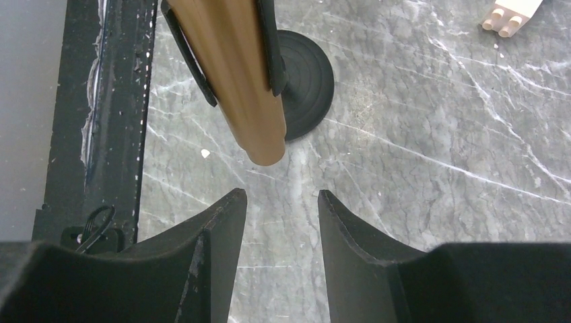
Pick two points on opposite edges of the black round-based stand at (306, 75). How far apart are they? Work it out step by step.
Actual span ≈ 9.7 cm
Endpoints: (304, 36), (310, 130)
Span in pixels = √((310 - 304)² + (130 - 36)²) = 94 px
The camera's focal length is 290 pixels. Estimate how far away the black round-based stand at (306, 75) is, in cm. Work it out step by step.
Depth = focal length × actual span / span in pixels = 290 × 9.7 / 94 = 29.9 cm
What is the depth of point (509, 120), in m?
0.266
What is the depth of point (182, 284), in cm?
6.9
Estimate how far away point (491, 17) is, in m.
0.260
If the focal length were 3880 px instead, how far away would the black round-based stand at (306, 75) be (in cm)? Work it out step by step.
Depth = focal length × actual span / span in pixels = 3880 × 9.7 / 94 = 400.4 cm
